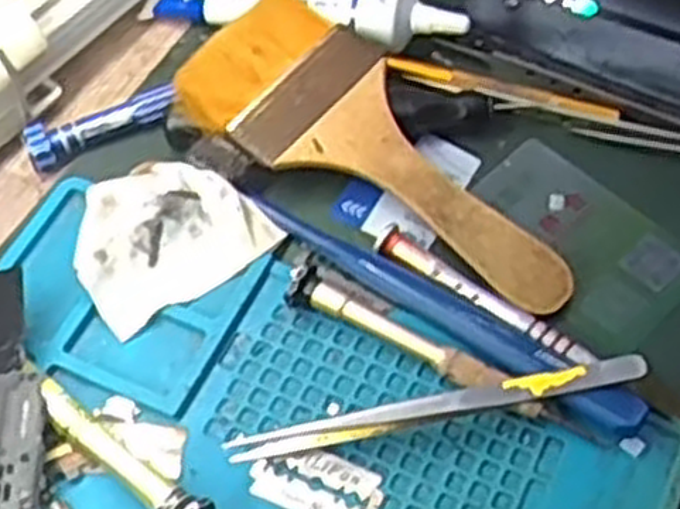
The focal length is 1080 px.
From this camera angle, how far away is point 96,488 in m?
0.349

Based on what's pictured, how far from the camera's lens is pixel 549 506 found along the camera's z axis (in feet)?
1.105

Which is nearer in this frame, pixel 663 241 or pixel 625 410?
pixel 625 410

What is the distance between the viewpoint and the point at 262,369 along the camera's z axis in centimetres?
37.0

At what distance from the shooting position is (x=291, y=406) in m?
0.362

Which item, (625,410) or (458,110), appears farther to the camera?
(458,110)

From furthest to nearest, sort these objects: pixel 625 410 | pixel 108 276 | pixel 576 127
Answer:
pixel 576 127 > pixel 108 276 > pixel 625 410

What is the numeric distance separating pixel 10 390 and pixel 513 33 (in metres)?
0.242

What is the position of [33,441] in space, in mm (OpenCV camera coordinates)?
(-96, 59, 342)

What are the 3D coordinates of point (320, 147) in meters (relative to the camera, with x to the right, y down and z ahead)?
(-0.007, -0.039, 0.397)

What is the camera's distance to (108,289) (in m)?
0.378

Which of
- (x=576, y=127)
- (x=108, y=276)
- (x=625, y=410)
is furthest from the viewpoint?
(x=576, y=127)

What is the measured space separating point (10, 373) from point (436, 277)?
14.6 cm

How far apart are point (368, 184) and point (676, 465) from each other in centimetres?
14.9

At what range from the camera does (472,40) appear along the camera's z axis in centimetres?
44.2

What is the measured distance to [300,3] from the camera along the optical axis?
1.402 feet

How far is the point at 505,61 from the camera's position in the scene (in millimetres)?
432

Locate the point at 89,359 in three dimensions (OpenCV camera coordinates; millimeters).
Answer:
(-86, 36, 373)

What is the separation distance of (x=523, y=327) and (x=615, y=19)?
0.151m

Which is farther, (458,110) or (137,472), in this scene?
(458,110)

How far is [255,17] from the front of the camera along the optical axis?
1.377 ft

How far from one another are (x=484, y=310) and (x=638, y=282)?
0.196ft

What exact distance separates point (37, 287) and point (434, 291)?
0.139 metres
